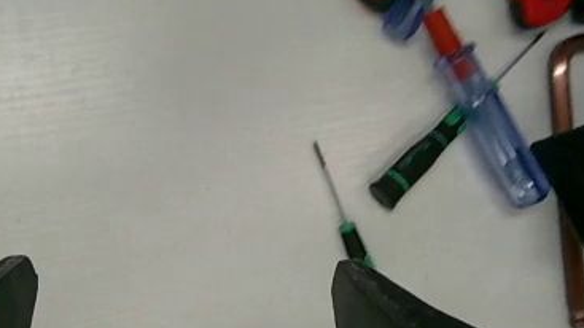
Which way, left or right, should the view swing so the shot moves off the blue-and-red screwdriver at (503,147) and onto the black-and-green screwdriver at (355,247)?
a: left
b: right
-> a
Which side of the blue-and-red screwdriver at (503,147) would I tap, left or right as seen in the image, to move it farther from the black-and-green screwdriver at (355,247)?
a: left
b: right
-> a
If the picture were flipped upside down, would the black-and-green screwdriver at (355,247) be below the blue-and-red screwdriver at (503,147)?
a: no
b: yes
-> a
